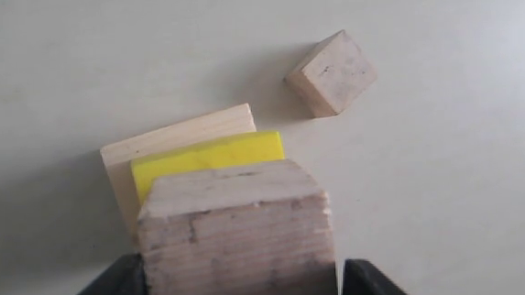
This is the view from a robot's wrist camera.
the location of the large pale wood cube seen at (237, 247) relative to the small tan cube seen at (334, 73), in camera left/right, up/down, forward/back: 0.060m left, 0.081m down and 0.178m back
Moving the small tan cube seen at (334, 73) over to the bright yellow cube seen at (239, 149) requires a horizontal shift in the frame to the left.
Pushing the bright yellow cube seen at (239, 149) to the large pale wood cube seen at (237, 247) moves it, in depth from the camera, closer
Toward the bright yellow cube seen at (239, 149), the large pale wood cube seen at (237, 247) must move in the image in this vertical direction: up.
